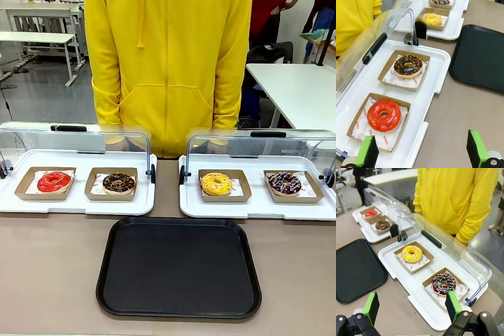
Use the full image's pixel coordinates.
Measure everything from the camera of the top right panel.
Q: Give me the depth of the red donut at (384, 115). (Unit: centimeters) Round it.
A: About 44 cm
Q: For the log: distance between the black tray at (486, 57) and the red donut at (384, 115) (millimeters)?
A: About 425 mm
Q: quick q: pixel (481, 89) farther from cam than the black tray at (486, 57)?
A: No
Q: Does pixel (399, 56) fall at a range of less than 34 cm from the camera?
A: No
